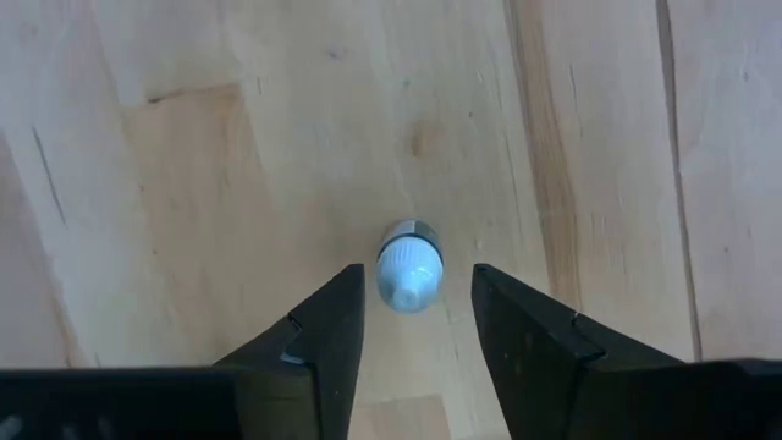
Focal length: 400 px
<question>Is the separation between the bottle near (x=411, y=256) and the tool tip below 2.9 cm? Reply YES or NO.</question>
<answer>YES</answer>
